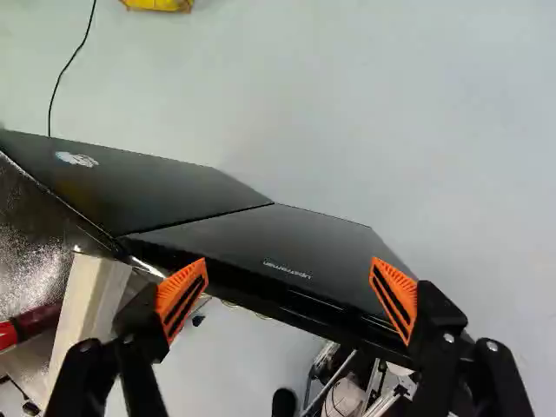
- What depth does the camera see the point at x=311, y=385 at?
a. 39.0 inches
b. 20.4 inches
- a
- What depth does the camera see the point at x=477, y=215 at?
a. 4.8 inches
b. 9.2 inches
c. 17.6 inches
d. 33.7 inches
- d
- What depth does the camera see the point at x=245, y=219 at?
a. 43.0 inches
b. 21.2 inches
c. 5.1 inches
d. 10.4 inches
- b
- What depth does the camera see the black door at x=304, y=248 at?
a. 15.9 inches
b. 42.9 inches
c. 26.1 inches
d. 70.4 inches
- a
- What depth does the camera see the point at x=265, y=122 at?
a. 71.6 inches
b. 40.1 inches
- b
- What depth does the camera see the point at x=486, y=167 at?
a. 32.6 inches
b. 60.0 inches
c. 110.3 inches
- a
